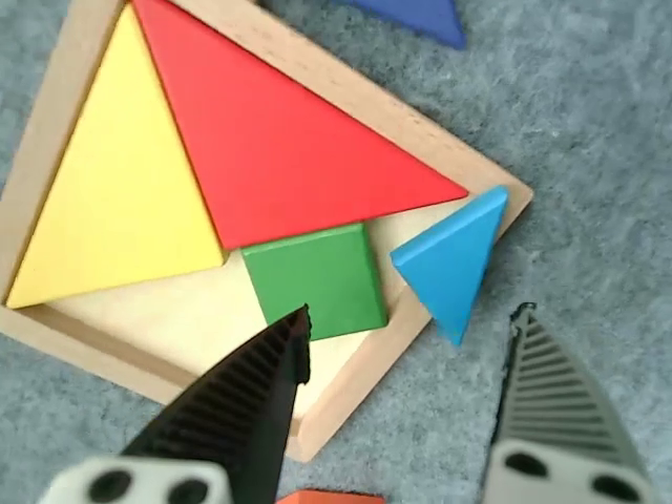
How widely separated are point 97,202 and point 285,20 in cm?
6.8

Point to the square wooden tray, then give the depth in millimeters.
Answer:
(362, 370), 151 millimeters

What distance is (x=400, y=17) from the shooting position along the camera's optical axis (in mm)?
108

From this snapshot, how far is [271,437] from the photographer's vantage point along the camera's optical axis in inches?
3.78

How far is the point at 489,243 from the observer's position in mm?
121

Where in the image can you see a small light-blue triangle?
[452, 258]

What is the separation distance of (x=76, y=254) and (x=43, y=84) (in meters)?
0.045

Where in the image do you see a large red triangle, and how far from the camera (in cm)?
(273,137), 11.9 cm

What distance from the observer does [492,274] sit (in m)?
0.145

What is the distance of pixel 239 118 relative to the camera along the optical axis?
0.117m

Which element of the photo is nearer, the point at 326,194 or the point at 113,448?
the point at 326,194

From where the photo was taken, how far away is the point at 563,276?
0.476 ft

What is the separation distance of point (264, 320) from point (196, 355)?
2.7 cm

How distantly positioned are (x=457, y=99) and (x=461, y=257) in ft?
0.135

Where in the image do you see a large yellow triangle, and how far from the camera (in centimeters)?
[122, 190], 12.5 centimeters

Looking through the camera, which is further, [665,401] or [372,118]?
[665,401]

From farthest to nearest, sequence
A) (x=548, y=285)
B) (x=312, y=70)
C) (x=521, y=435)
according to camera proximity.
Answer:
(x=548, y=285)
(x=312, y=70)
(x=521, y=435)

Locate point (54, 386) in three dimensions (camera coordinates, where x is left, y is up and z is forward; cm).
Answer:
(9.8, -4.7, 16.6)

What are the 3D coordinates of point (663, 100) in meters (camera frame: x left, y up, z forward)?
(-0.085, 0.040, 0.123)

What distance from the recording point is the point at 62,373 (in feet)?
0.537

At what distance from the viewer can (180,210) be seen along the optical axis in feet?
0.416

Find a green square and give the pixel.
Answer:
[315, 279]
